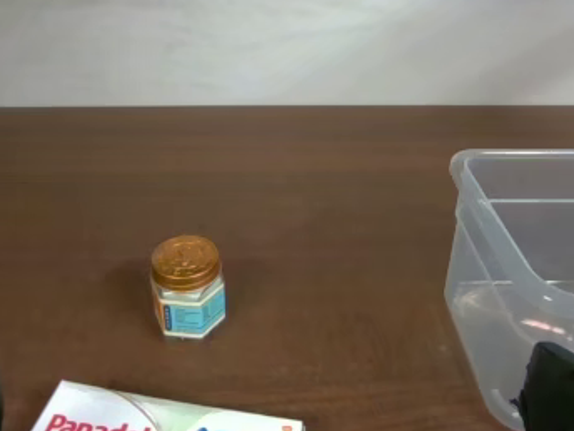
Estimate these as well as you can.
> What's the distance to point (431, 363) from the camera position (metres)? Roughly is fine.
0.32
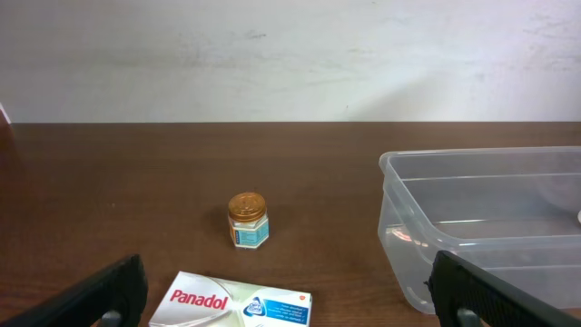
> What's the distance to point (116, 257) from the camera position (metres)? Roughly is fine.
0.31
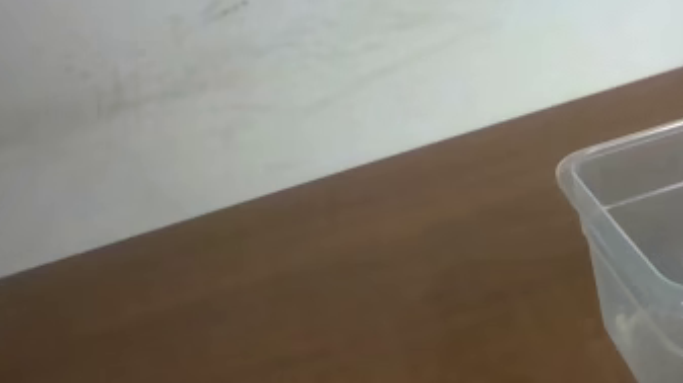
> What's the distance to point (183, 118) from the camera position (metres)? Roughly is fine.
0.62
